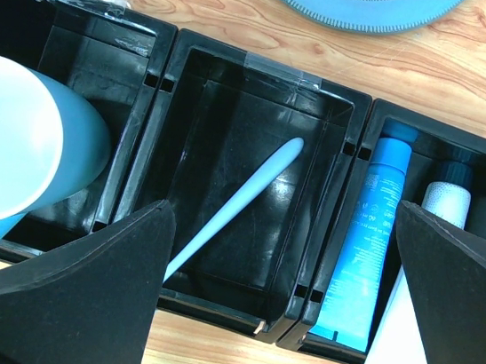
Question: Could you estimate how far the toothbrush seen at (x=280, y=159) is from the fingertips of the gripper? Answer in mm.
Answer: 136 mm from the fingertips.

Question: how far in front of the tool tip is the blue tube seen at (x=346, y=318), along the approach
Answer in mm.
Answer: Something like 5 mm.

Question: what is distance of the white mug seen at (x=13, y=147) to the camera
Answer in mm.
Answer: The camera is 190 mm from the white mug seen at (x=13, y=147).

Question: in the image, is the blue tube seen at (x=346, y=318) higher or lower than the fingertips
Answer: The blue tube seen at (x=346, y=318) is lower in the image.

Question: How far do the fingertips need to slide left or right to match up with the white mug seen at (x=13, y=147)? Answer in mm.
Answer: Should be 131 mm left.

